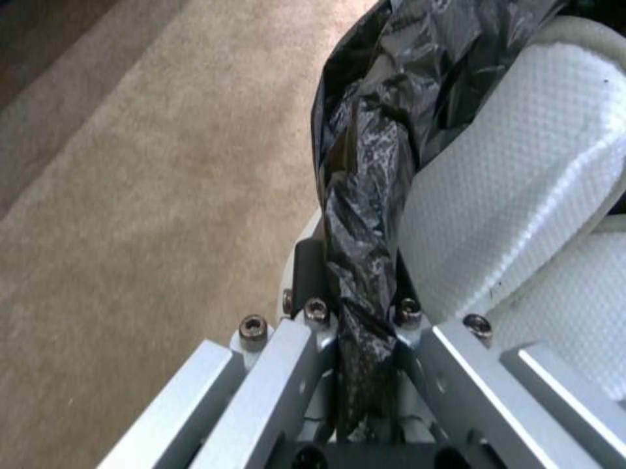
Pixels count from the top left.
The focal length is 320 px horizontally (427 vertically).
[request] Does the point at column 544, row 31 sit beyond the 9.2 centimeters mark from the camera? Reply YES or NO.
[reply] YES.
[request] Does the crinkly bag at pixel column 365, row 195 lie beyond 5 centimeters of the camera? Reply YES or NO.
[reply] YES.
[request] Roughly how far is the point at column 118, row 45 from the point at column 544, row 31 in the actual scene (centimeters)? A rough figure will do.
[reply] The point at column 118, row 45 and the point at column 544, row 31 sit about 74 centimeters from each other.
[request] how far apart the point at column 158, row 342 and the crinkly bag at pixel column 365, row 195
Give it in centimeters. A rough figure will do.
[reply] Straight-line distance, the point at column 158, row 342 to the crinkly bag at pixel column 365, row 195: 40 centimeters.
